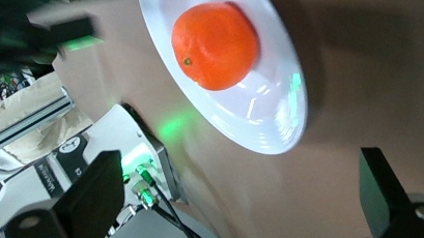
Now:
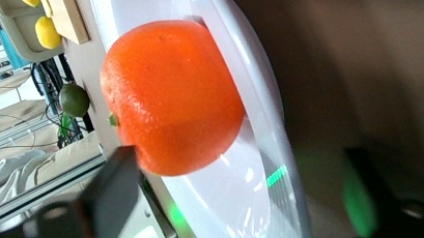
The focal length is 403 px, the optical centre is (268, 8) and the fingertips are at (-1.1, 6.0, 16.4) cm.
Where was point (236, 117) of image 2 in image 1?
[256, 58]
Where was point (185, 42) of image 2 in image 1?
[227, 19]
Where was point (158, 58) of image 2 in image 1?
[214, 27]
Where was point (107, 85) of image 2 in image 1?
[183, 42]
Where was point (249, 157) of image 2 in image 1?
[260, 80]
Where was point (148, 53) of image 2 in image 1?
[208, 25]
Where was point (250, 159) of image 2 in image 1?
[261, 81]
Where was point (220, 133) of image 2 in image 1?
[244, 68]
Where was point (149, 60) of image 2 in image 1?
[209, 28]
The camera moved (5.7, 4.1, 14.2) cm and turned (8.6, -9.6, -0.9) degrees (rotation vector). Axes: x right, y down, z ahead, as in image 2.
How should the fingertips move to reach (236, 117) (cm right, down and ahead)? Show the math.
In image 1: (256, 58)
Lens distortion: small
Corrected for the turn = (256, 58) rotated by (-8.6, 9.6, 0.9) degrees = (323, 122)
Disparity in x = 323 - 236 = 87 px
Pixels from centre = 323 - 268 = 55 px
Depth = (focal length * move right - pixels from centre * move ahead) / disparity = (403 * 5.7 - 55 * 14.2) / 87 = (2297.1 - 781) / 87 = 1516.1 / 87 = 17.4 cm
Right of the camera = (x - centre x) * depth / focal length = (236 - 268) * 17.4 / 403 = -1.4 cm
Down from the camera = (y - centre y) * depth / focal length = (117 - 8) * 17.4 / 403 = 4.7 cm
Offset = (right, down, depth) - fingertips = (-1.4, 4.7, 17.4) - (-1.1, 6.0, 16.4) = (-0.3, -1.3, 1.0) cm
Between the fingers? maybe
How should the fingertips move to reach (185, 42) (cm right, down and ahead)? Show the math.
In image 1: (227, 19)
Lens distortion: small
Corrected for the turn = (227, 19) rotated by (-8.6, 9.6, 0.9) degrees = (294, 80)
Disparity in x = 294 - 185 = 109 px
Pixels from centre = 294 - 268 = 26 px
Depth = (focal length * move right - pixels from centre * move ahead) / disparity = (403 * 5.7 - 26 * 14.2) / 109 = (2297.1 - 369.2) / 109 = 1927.9 / 109 = 17.7 cm
Right of the camera = (x - centre x) * depth / focal length = (185 - 268) * 17.7 / 403 = -3.6 cm
Down from the camera = (y - centre y) * depth / focal length = (42 - 8) * 17.7 / 403 = 1.5 cm
Offset = (right, down, depth) - fingertips = (-3.6, 1.5, 17.7) - (-1.1, 6.0, 16.4) = (-2.5, -4.5, 1.3) cm
Between the fingers? no
